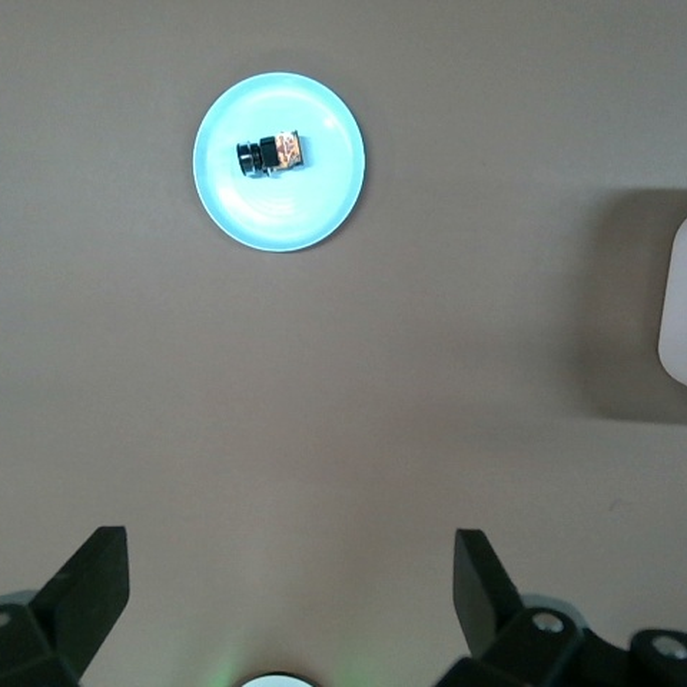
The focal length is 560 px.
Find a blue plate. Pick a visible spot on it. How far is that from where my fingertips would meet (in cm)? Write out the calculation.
Where the fingertips would meet: pixel (291, 559), depth ≈ 16.4 cm
Blue plate: pixel (285, 211), depth ≈ 61.0 cm
Ahead = object depth − fingertip depth = 61.0 − 16.4 = 44.6 cm
Right of the fingertips ≈ -3.5 cm
Down from the fingertips ≈ -21.5 cm
Straight-line distance = √(ahead² + right² + down²) = √(44.6² + (-3.5)² + (-21.5)²) = 49.6 cm
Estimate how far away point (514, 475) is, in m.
0.65
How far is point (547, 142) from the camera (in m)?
0.59
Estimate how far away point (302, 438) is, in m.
0.66
